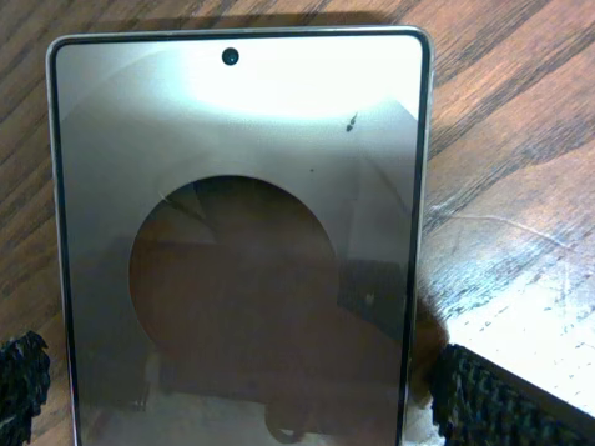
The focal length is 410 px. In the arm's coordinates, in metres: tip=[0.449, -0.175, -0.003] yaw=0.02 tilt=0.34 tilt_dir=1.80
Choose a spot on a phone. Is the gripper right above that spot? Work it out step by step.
Phone: at (237, 406)
Spot straight below the gripper: (236, 369)
Offset right in the image: about 0.001 m
Offset up in the image: about -0.008 m
Image right, in the arm's axes = (cos(yaw), sin(yaw)) = (cos(0.02), sin(0.02)) = (1.000, 0.020)
Image up, in the arm's axes = (-sin(yaw), cos(yaw)) = (-0.020, 1.000)
Move = offset right * image right + offset up * image up = 0.001 * (1.000, 0.020) + (-0.008) * (-0.020, 1.000) = (0.001, -0.008) m
New position = tip + move = (0.449, -0.175) + (0.001, -0.008) = (0.450, -0.183) m
Distance to move = sqrt(0.001^2 + (-0.008)^2) = 0.008 m
Lined up (within 0.02 m)? 0.008 < 0.02, so yes
